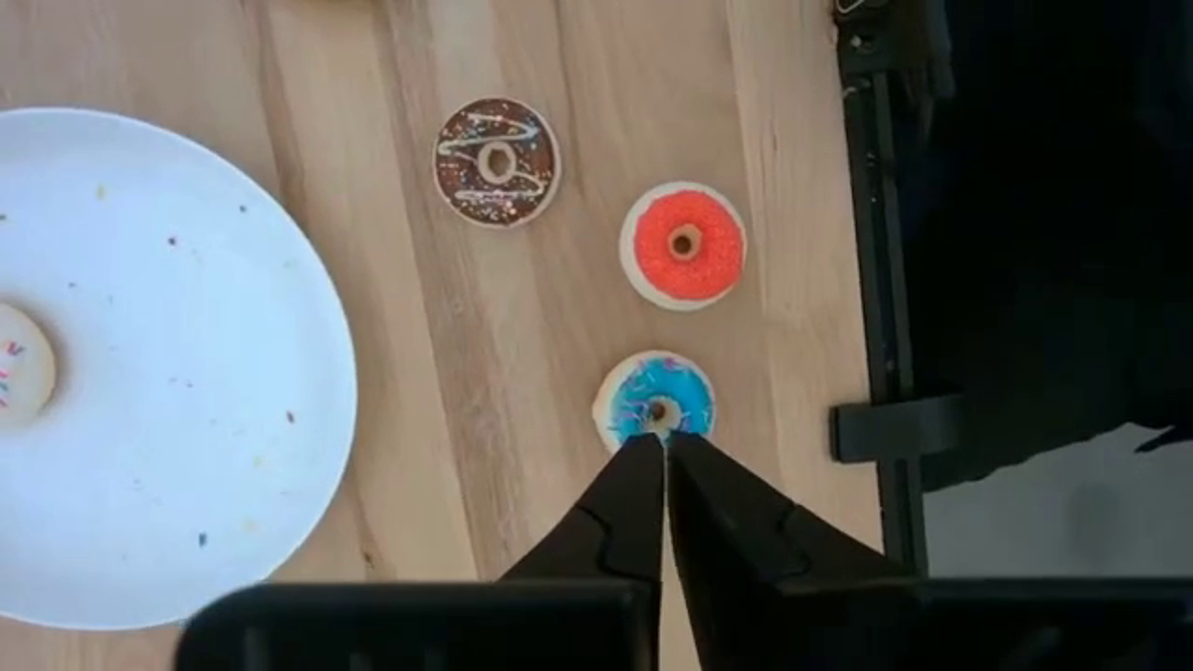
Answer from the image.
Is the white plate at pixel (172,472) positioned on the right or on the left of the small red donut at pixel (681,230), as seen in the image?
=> Left.
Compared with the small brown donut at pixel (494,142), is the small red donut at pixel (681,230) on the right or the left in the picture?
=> Right.
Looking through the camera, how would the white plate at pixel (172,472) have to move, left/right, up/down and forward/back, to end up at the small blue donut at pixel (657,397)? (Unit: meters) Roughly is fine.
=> 0.20 meters right; 0.03 meters up; 0.00 meters back.
